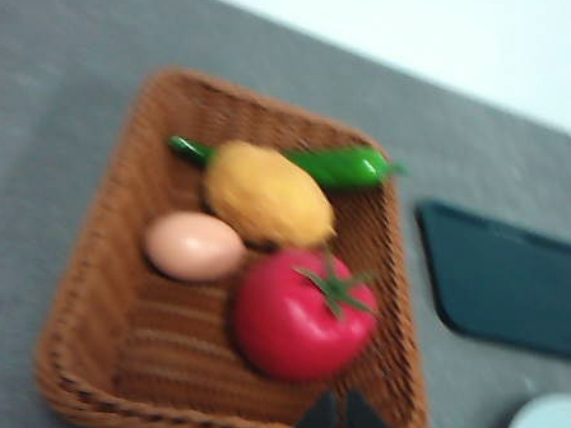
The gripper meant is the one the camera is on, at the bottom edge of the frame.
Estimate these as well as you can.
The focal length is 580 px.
(1) How far is the yellow-orange fruit seen at (x=269, y=195) in front of your fingers, counting only the direction they point? Report lengths in millimeters. A rough figure will do.
Solution: 265
(2) What lateral offset do the fingertips have to make up to be aligned with the yellow-orange fruit seen at (x=269, y=195)? Report lengths in millimeters. A rough figure will do.
Solution: 48 to the left
(3) Figure out whether the tomato seen at (x=302, y=319) lies left or right of the hand.
Solution: left
(4) Moving forward 500 mm along where it's aimed, does the hand stay short of the pale egg seen at (x=193, y=245)? Return a boolean.
Solution: false
(5) Approach-axis distance from fingertips to the tomato seen at (x=302, y=319), please. Report lengths in millimeters. A rough figure will do.
Solution: 172
(6) How far must I translate sideways so my jaws align with the wicker basket seen at (x=91, y=321)? Report lengths in millimeters. A rough figure will do.
Solution: 126 to the left
(7) Along the approach vector, what's the offset from the TCP to the green pepper seen at (x=338, y=166)? Report lengths in millimeters. A rough figure will do.
Solution: 328
